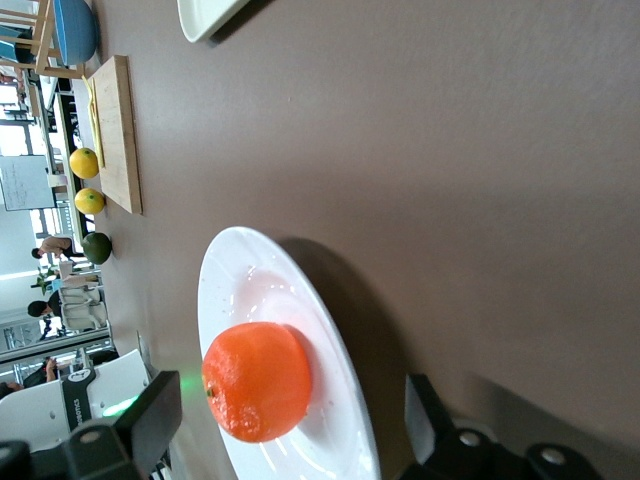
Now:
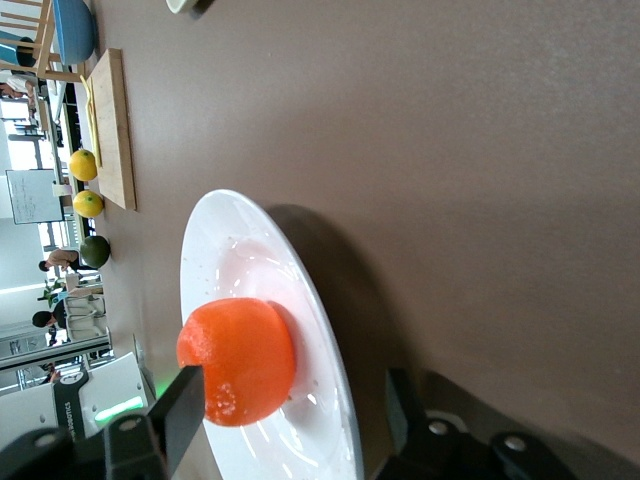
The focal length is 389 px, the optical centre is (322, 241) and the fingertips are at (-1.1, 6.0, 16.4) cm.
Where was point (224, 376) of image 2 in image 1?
[250, 400]
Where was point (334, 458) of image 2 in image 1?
[351, 472]
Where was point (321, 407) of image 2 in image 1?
[337, 424]
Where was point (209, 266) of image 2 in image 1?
[227, 288]
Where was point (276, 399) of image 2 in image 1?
[295, 418]
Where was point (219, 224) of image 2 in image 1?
[237, 255]
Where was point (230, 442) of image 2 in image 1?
[250, 456]
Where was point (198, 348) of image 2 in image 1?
[226, 375]
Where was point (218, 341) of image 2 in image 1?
[244, 368]
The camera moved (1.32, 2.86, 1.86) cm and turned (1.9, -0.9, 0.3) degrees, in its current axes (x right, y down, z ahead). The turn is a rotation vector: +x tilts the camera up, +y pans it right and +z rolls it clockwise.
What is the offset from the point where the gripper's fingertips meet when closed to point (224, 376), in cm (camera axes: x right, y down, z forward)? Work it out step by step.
Same point in image 1: (250, 400)
Lens distortion: small
Corrected for the turn = (250, 400) rotated by (-1.9, 0.9, -0.3) degrees = (256, 415)
Parallax in y = 415 - 376 = 39 px
Pixels from centre = 415 - 241 = 174 px
Depth = (focal length * move down - pixels from centre * move ahead) / parallax = (389 * 2.86 - 174 * 1.86) / 39 = (1112.54 - 323.64) / 39 = 788.9 / 39 = 20.2 cm
Right of the camera = (x - centre x) * depth / focal length = (224 - 322) * 20.2 / 389 = -5.1 cm
Down from the camera = (y - centre y) * depth / focal length = (376 - 241) * 20.2 / 389 = 7.0 cm
From the fingertips = (right, down, depth) - fingertips = (-5.1, 7.0, 20.2) - (-1.1, 6.0, 16.4) = (-4.0, 1.0, 3.8) cm
Would the fingertips close on that exact spot? no
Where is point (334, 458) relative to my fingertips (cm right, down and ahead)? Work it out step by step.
Same point in image 1: (351, 472)
Lens distortion: small
Corrected for the turn = (351, 472) rotated by (-1.9, 0.9, -0.3) degrees = (359, 490)
Parallax in y = 490 - 458 = 32 px
Pixels from centre = 490 - 241 = 249 px
Depth = (focal length * move down - pixels from centre * move ahead) / parallax = (389 * 2.86 - 249 * 1.86) / 32 = (1112.54 - 463.14) / 32 = 649.4 / 32 = 20.3 cm
Right of the camera = (x - centre x) * depth / focal length = (334 - 322) * 20.3 / 389 = 0.6 cm
Down from the camera = (y - centre y) * depth / focal length = (458 - 241) * 20.3 / 389 = 11.3 cm
From the fingertips = (right, down, depth) - fingertips = (0.6, 11.3, 20.3) - (-1.1, 6.0, 16.4) = (1.7, 5.3, 3.9) cm
Would the fingertips close on that exact spot? no
